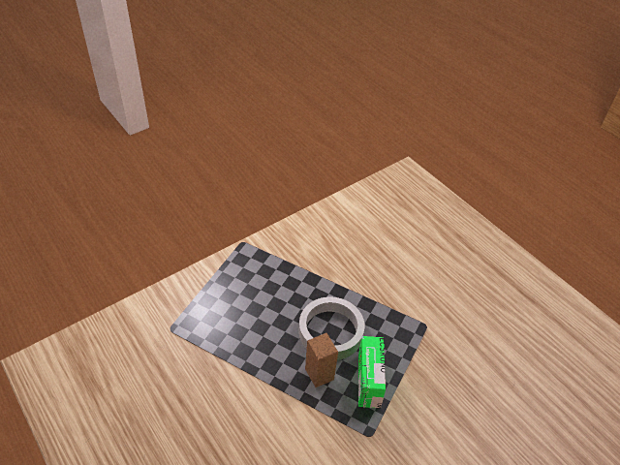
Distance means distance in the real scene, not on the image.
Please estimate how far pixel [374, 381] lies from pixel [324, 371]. 0.07 m
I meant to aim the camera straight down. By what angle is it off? 42 deg
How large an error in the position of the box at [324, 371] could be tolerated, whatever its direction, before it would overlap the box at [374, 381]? 0.03 m
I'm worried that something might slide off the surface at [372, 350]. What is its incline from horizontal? 0 deg
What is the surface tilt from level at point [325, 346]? 0 deg
